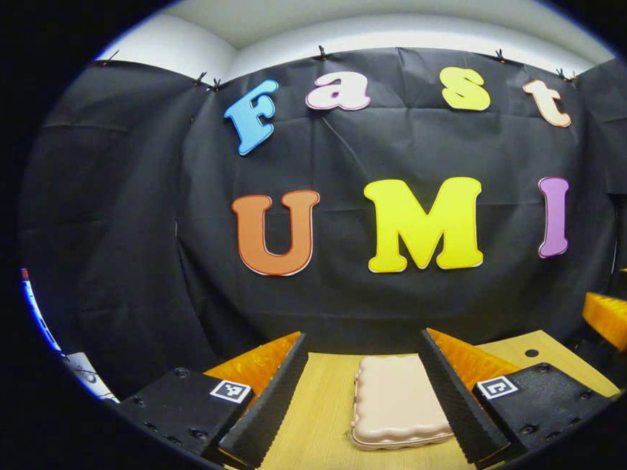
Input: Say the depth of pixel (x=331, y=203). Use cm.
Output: About 65.6 cm from the camera.
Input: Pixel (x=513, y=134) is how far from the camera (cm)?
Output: I'd estimate 44.2 cm.
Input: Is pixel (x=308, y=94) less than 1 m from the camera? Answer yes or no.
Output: Yes
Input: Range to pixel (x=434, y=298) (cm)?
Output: Depth: 56.9 cm.
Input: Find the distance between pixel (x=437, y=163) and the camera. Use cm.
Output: Approximately 54.3 cm.
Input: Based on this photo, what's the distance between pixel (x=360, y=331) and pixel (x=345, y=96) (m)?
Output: roughly 0.870 m
